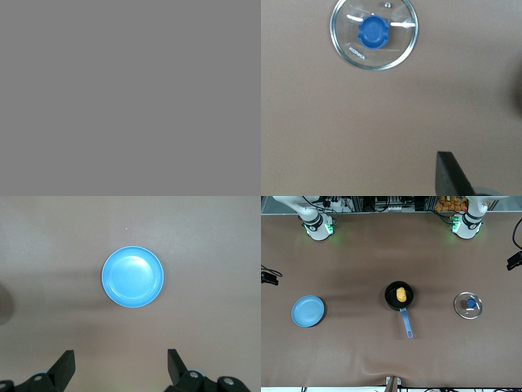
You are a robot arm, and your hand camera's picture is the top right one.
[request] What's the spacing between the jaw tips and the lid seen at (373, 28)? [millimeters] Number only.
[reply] 401
